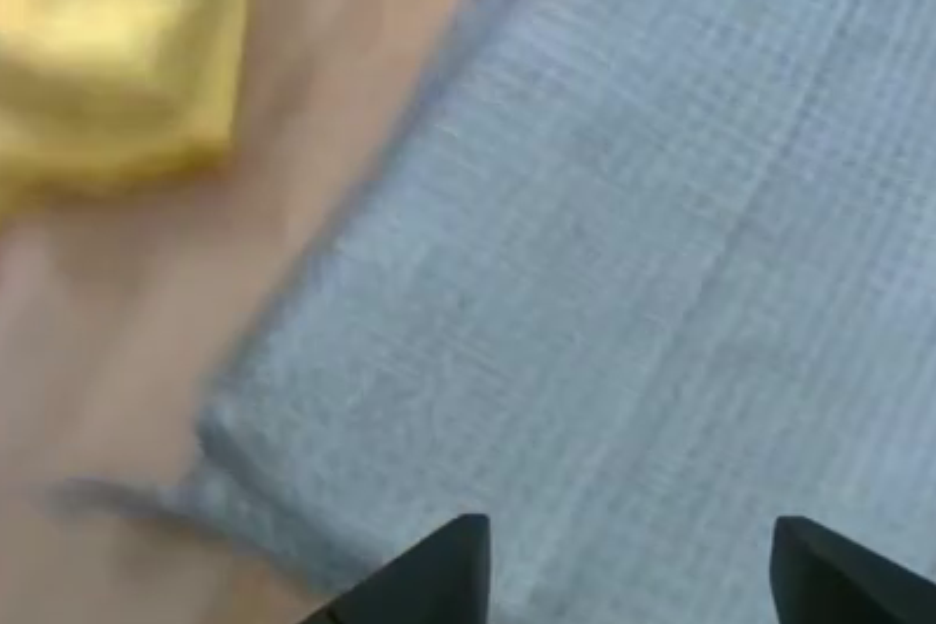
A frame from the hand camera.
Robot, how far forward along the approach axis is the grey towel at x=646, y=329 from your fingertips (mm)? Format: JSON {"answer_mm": 124}
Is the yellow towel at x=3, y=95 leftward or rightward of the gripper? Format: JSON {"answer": "left"}
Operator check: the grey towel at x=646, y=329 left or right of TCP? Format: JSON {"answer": "right"}
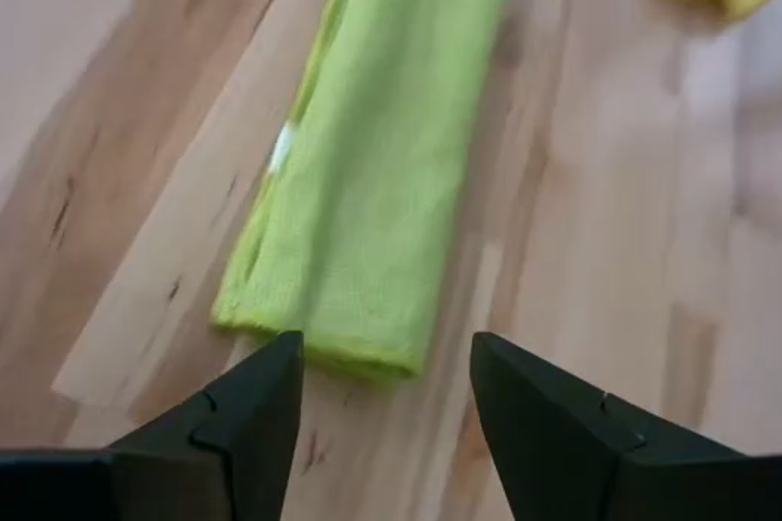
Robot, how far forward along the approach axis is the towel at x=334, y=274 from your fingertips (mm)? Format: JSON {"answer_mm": 59}
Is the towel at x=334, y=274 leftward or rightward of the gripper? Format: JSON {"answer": "left"}
